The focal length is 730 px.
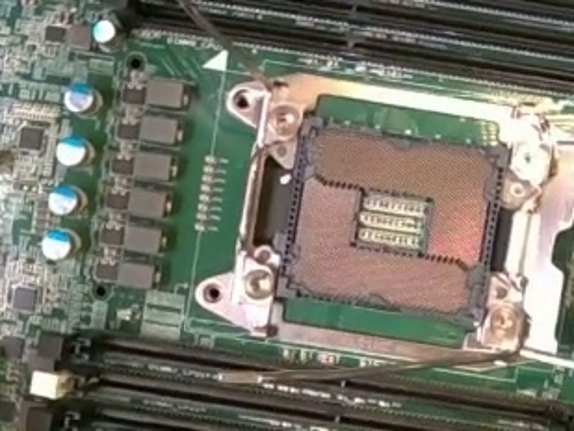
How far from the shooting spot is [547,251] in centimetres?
20.0

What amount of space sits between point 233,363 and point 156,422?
27 millimetres

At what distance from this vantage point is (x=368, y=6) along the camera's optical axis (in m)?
0.210

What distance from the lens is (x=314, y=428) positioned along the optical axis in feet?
0.682

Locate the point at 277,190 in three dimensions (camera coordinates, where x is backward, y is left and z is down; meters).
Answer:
(-0.211, 0.003, -0.007)

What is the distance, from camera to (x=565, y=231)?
20.0 cm

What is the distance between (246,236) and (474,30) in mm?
87

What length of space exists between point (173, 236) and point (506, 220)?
0.095 meters

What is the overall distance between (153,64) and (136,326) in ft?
0.248

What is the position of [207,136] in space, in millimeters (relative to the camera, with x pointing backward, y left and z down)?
(-212, 23, -22)

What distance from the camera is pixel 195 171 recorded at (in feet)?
0.693

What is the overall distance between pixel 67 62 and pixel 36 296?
0.224 feet

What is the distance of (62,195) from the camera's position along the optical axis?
202 millimetres

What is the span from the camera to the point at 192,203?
0.211 metres

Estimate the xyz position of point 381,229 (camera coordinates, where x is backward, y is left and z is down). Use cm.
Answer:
(-21.1, -2.7, 0.4)

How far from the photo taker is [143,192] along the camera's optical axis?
205 millimetres

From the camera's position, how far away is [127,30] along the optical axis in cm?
21.3

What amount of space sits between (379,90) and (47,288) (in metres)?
0.112
